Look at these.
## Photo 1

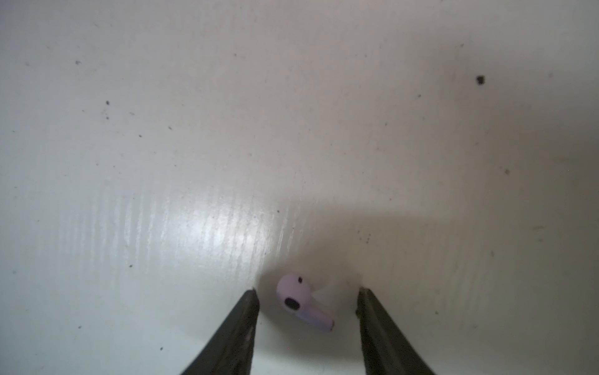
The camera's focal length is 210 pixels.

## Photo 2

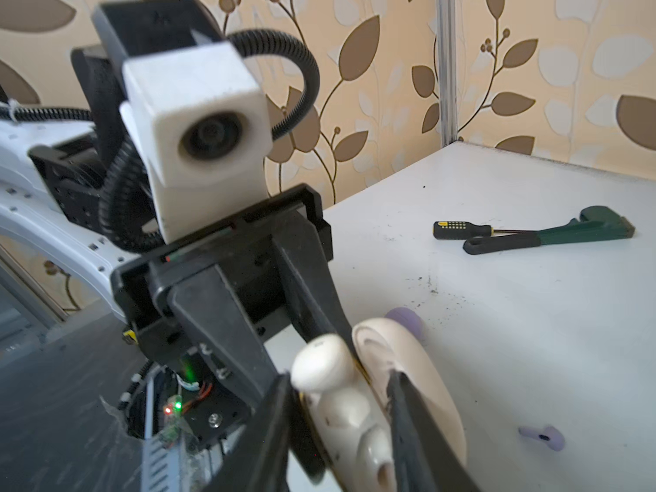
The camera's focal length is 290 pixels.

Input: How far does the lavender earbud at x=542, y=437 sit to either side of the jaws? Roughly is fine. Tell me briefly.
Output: I'd say 18 cm to the right.
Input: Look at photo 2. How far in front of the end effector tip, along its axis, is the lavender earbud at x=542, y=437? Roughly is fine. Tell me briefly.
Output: 9 cm forward.
